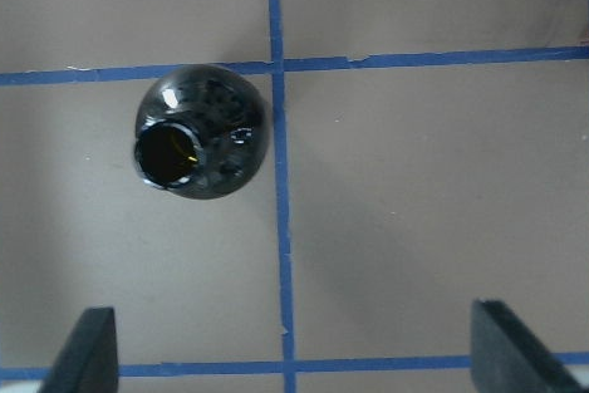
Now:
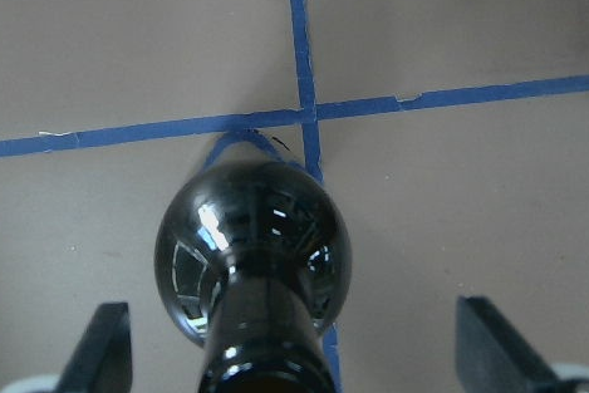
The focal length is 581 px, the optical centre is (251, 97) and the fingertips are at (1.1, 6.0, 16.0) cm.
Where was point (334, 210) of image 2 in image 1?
[265, 113]
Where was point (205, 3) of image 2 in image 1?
out of view
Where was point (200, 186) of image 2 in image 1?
[167, 78]
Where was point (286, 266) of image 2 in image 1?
[215, 126]
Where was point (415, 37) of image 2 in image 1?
[365, 10]
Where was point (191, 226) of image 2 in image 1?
[158, 104]
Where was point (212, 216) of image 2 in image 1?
[172, 94]
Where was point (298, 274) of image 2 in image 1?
[222, 133]
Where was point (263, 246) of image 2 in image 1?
[202, 111]
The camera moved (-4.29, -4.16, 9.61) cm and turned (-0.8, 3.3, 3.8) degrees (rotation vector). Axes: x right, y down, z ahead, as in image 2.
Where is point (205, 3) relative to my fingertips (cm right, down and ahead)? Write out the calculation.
In image 1: out of view, so can't triangulate
Estimated depth ≈ 35.5 cm
Right of the camera = (x − centre x) × depth ÷ focal length = (205 − 251) × 35.5 ÷ 581 = -2.8 cm
Down from the camera = (y − centre y) × depth ÷ focal length = (3 − 97) × 35.5 ÷ 581 = -5.7 cm
From the fingertips = (right, down, depth) − fingertips = (-2.8, -5.7, 35.5) − (1.1, 6.0, 16.0) = (-3.9, -11.7, 19.5) cm
Between the fingers? no
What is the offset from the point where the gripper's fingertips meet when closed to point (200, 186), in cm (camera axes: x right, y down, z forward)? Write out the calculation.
In image 1: (167, 78)
Lens distortion: small
Without the rotation = (167, 78) rotated by (0.8, -3.3, -3.8) degrees = (131, 76)
Parallax in y = 76 − 186 = -110 px
Pixels from centre = 76 − 97 = -21 px
Depth = (focal length × move down − pixels from centre × move ahead) ÷ parallax = (581 × (-4.16) − (-21) × 9.61) ÷ (-110) = (-2416.96 − (-201.81)) ÷ (-110) = -2215.15 ÷ (-110) = 20.1 cm
Right of the camera = (x − centre x) × depth ÷ focal length = (200 − 251) × 20.1 ÷ 581 = -1.8 cm
Down from the camera = (y − centre y) × depth ÷ focal length = (186 − 97) × 20.1 ÷ 581 = 3.1 cm
From the fingertips = (right, down, depth) − fingertips = (-1.8, 3.1, 20.1) − (1.1, 6.0, 16.0) = (-2.9, -2.9, 4.1) cm
Between the fingers? no
